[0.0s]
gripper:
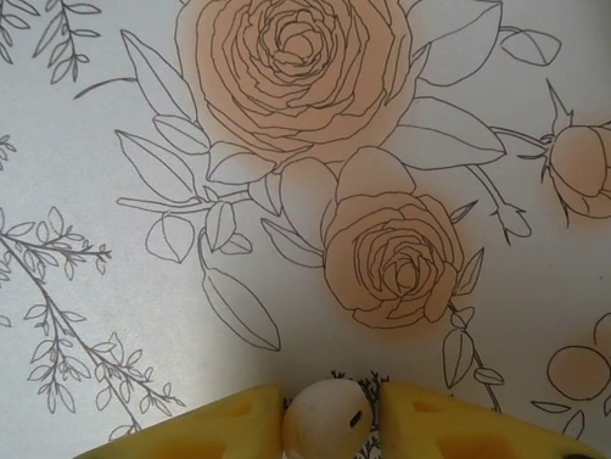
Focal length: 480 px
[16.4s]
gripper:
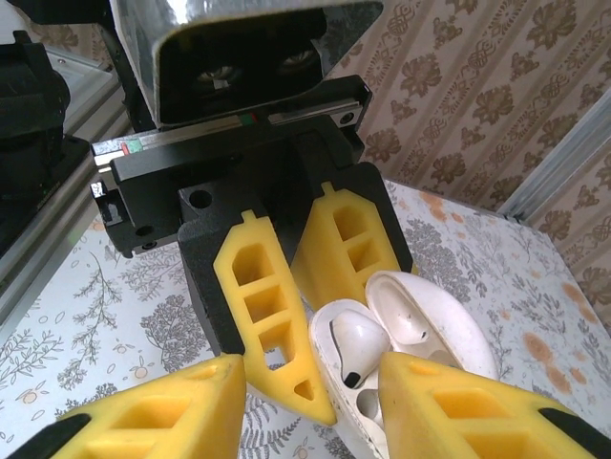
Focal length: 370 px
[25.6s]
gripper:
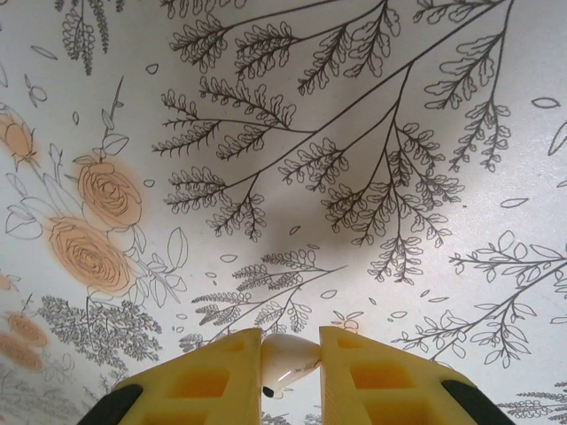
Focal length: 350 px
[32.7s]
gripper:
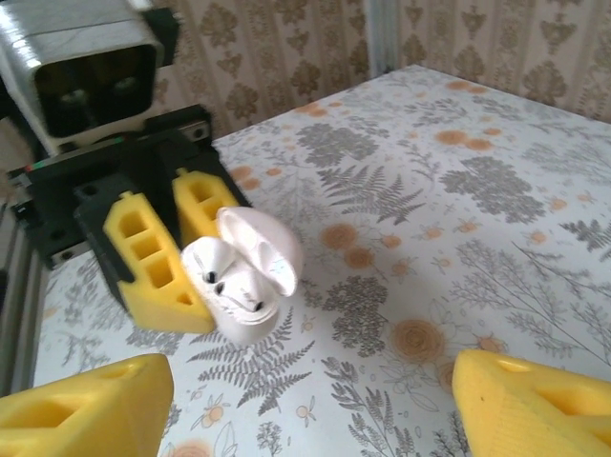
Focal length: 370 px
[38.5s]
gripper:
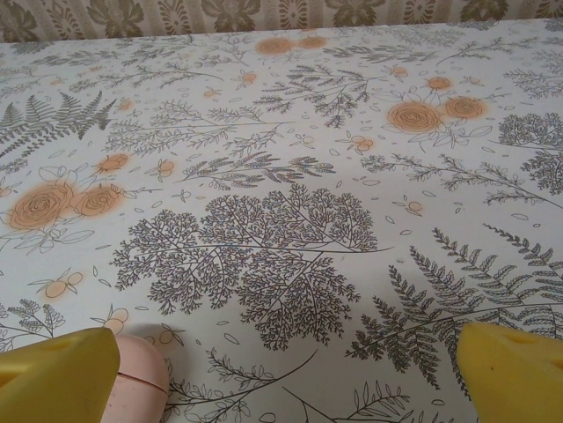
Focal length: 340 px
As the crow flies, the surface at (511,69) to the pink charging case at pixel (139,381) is 364 mm.
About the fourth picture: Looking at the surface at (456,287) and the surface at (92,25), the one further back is the surface at (456,287).
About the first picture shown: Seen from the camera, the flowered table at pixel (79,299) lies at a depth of 94 mm.
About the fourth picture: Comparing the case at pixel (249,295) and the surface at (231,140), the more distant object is the surface at (231,140).
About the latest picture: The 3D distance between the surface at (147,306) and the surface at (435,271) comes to 155 mm.
